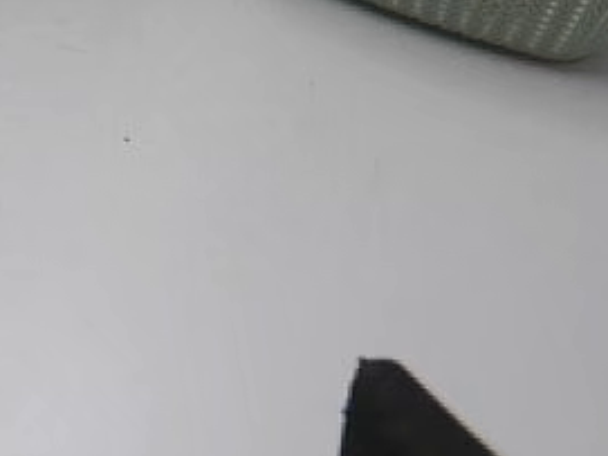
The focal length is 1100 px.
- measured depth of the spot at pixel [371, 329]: 0.39 meters
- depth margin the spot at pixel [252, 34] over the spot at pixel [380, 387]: 0.37 meters
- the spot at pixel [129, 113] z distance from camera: 0.44 meters
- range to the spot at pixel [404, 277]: 0.41 meters
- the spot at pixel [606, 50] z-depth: 0.50 meters
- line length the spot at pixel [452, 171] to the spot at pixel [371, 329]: 0.08 meters
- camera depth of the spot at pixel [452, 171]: 0.44 meters
